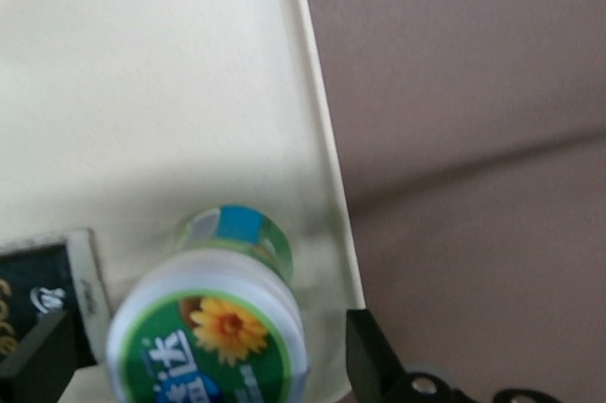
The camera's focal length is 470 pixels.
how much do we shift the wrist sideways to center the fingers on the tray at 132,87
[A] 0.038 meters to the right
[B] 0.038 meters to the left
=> B
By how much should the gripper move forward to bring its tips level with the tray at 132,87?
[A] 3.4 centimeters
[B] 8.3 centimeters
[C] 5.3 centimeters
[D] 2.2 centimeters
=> C
